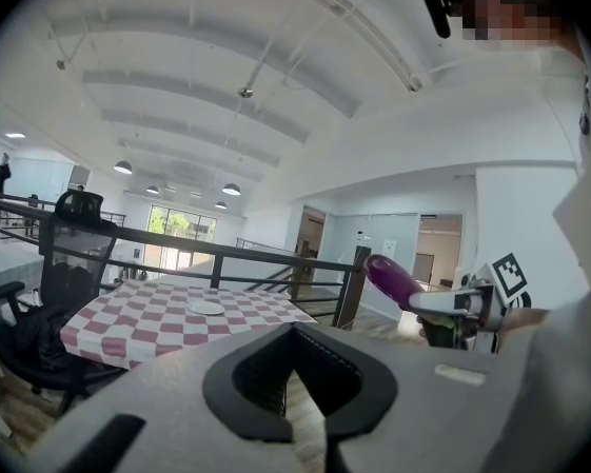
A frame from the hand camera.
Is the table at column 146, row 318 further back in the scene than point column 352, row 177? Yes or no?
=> no
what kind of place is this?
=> an open indoor space, like an office
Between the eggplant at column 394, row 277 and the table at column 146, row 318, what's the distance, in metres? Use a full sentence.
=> The direct distance between the eggplant at column 394, row 277 and the table at column 146, row 318 works out to 0.76m.
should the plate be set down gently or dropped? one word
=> gently
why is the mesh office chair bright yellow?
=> it's not yellow, it's black
